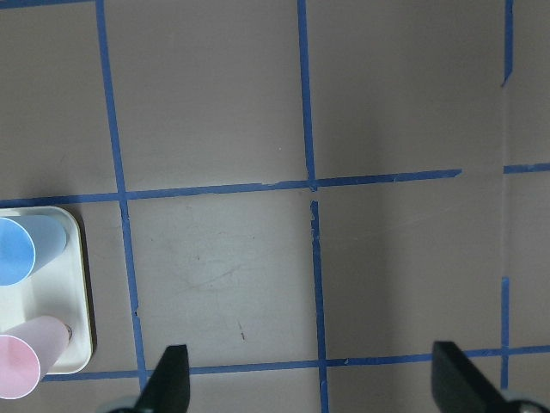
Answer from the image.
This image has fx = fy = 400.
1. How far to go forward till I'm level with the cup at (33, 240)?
27 cm
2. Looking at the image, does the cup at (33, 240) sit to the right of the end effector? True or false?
False
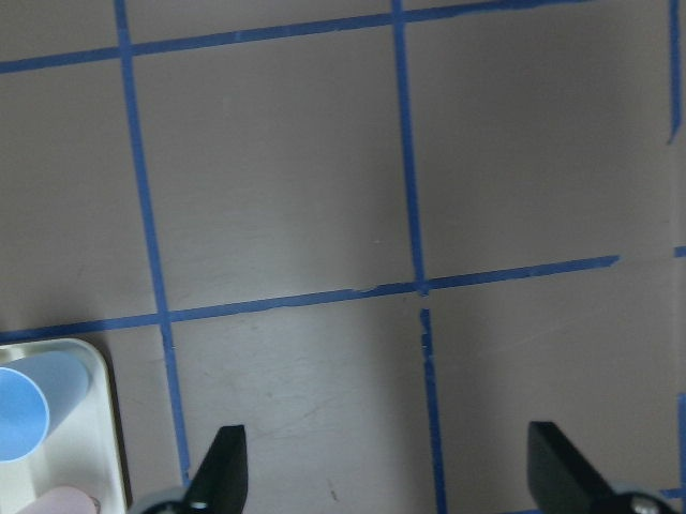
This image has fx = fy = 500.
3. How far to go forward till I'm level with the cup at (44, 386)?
22 cm
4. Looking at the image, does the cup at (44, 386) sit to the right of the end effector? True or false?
False
